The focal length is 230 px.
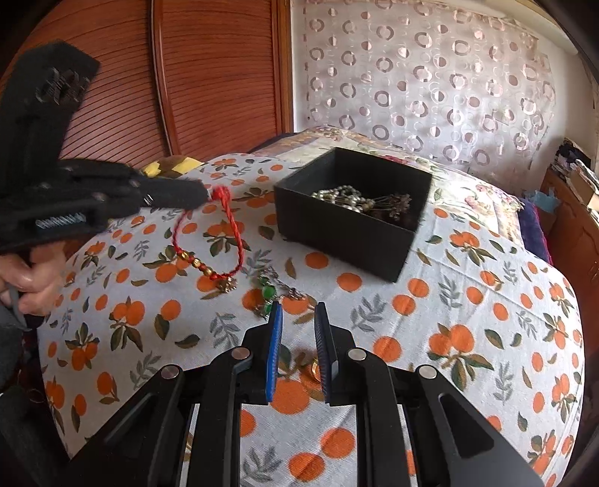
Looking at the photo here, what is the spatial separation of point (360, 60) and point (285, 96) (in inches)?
37.92

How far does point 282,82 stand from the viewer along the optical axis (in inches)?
42.38

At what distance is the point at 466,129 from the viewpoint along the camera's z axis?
1.301 m

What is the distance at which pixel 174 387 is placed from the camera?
0.183ft

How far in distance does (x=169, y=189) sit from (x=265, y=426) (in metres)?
0.154

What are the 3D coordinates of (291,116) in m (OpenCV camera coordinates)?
(-0.069, -1.401, 2.085)

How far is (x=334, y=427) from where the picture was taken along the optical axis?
110mm

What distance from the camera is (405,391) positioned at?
2.49 inches

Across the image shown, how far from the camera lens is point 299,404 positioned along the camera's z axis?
12.3cm

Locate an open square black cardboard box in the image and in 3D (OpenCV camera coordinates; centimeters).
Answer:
(337, 232), at (3.2, -1.6, 18.8)

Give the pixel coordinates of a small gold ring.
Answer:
(315,369)

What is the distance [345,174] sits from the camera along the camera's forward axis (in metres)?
0.281

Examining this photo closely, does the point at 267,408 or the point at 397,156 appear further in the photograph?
the point at 397,156

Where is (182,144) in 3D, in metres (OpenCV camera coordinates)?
(-0.475, -0.444, 0.784)

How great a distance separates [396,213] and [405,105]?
1.915 metres

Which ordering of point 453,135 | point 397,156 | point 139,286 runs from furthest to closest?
point 453,135 > point 397,156 > point 139,286

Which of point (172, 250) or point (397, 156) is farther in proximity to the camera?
point (397, 156)

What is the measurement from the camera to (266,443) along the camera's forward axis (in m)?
0.104

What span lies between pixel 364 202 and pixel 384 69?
1959 mm
